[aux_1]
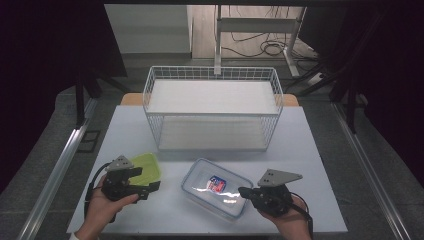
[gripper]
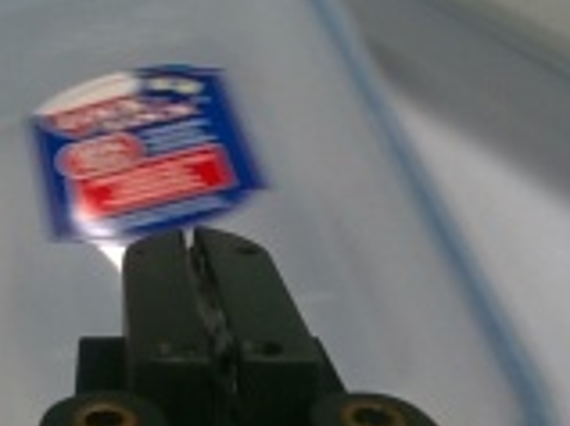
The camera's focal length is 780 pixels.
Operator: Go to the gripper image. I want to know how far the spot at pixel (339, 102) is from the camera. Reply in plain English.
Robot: Roughly 207 mm from the viewpoint.
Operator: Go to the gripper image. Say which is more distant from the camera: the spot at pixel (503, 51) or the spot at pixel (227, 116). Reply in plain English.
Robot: That's the spot at pixel (503, 51).
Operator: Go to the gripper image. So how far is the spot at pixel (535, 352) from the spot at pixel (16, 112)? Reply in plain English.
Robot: I get 161 mm.
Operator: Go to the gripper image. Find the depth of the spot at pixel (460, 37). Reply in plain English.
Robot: 317 mm, roughly.
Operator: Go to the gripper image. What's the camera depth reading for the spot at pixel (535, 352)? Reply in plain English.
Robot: 239 mm or so.
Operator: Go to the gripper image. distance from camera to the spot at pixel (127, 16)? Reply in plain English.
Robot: Close to 218 mm.
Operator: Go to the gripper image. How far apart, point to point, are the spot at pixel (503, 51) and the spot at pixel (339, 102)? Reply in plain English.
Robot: My estimate is 128 mm.
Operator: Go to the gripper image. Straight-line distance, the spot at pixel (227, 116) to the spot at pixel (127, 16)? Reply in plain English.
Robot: Roughly 50 mm.
